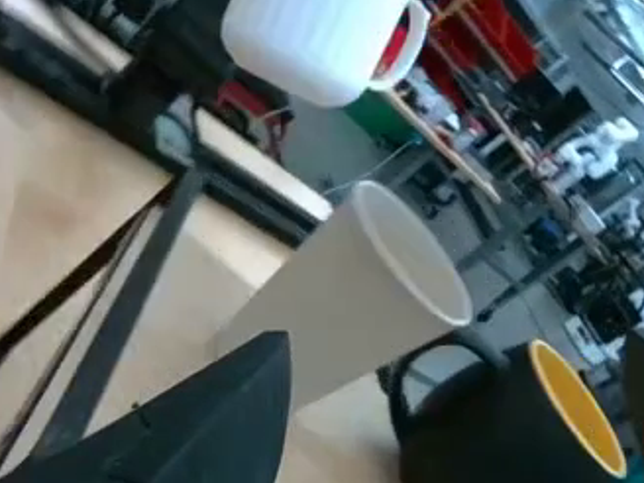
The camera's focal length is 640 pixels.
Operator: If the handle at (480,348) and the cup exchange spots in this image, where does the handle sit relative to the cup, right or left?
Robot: left
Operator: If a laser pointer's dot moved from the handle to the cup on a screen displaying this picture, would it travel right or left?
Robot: left
